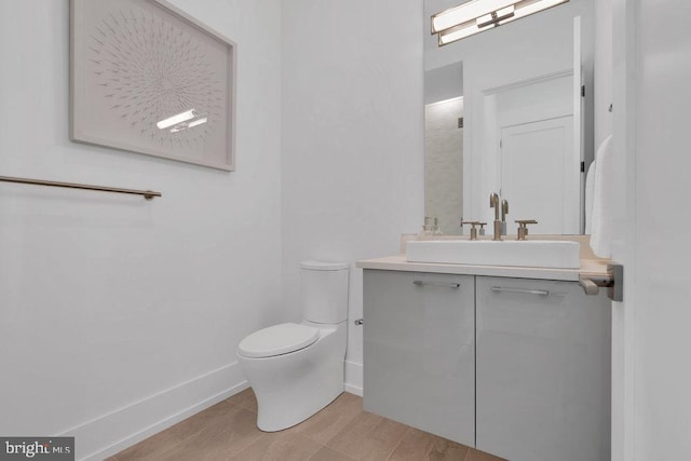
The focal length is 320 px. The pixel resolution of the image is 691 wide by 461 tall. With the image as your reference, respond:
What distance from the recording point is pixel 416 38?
1827mm

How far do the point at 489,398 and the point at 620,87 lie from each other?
1.00 m

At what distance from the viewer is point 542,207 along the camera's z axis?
1498mm

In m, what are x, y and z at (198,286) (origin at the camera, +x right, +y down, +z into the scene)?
(-0.82, 0.31, 1.80)

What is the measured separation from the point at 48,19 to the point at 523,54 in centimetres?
206

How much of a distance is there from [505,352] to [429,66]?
1.51 m

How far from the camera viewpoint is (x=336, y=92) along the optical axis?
6.79ft

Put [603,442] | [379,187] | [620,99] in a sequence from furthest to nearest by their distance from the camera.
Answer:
[379,187] → [603,442] → [620,99]

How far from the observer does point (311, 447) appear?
146 cm

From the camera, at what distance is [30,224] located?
124 cm

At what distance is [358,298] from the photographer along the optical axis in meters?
1.97

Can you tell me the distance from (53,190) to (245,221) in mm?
953

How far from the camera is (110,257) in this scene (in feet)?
4.75

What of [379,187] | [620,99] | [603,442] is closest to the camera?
[620,99]

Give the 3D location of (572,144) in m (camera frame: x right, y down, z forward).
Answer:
(1.01, -0.38, 1.43)

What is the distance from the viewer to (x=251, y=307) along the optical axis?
2090mm

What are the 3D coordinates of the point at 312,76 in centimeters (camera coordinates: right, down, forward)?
(-22, -104, 217)

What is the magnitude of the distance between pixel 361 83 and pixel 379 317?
55.7 inches

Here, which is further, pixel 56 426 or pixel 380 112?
pixel 380 112

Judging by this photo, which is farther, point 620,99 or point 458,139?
point 458,139

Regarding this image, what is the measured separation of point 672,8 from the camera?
326mm

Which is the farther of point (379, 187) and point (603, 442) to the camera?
point (379, 187)

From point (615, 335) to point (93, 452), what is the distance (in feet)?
6.24
